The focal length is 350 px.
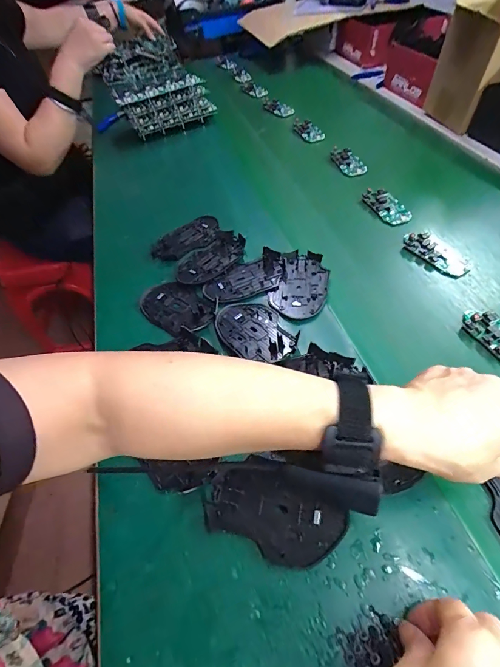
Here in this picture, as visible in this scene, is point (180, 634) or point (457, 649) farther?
point (180, 634)

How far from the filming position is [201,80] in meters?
0.70

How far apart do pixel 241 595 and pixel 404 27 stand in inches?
46.03

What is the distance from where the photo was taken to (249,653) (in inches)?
9.77

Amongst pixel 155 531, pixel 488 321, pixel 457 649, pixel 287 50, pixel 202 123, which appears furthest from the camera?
pixel 287 50

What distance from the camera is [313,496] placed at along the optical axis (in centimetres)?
28.8

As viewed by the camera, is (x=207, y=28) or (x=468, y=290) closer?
(x=468, y=290)

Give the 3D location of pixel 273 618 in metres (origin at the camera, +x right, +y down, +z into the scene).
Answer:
(0.017, 0.212, 0.259)

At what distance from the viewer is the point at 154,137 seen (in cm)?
77.9

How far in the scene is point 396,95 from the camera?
79.2 cm

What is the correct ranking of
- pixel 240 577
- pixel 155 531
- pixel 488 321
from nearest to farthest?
1. pixel 240 577
2. pixel 155 531
3. pixel 488 321

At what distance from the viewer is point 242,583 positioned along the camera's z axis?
0.896 ft

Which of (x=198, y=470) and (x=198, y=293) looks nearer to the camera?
(x=198, y=470)

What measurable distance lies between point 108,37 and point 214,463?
2.741 ft

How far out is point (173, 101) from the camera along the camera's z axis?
2.396 ft

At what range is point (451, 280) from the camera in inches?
17.78

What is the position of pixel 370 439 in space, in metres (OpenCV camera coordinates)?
(0.072, 0.063, 0.208)

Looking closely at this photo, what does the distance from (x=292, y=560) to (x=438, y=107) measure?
82.9cm

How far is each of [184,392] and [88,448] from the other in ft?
0.24

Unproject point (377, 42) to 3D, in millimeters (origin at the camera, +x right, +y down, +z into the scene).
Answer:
(320, -728, 871)

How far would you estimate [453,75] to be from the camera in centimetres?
63.8

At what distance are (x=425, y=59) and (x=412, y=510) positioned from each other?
0.87m

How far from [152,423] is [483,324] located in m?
0.38
